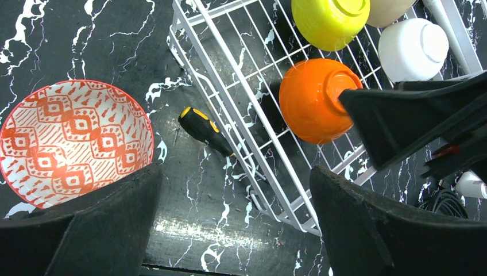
**Question:** Report the distance the dish rack seen at (224, 94) lies ahead of the fingertips along the gripper's heading. Use millimetres. Answer in JSON.
**Answer:** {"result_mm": 100}

**Question:** Is the white bowl seen at (413, 41) positioned less than 160mm from the arm's fingertips? Answer in JSON.
**Answer:** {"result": false}

**Question:** The dish rack seen at (224, 94), relative to the gripper: left side or right side? Answer in JSON.
**Answer:** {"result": "left"}

**Question:** Relative to the hand, does the black-and-yellow tool handle seen at (197, 123) fall on the left or right? Answer in JSON.
**Answer:** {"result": "left"}

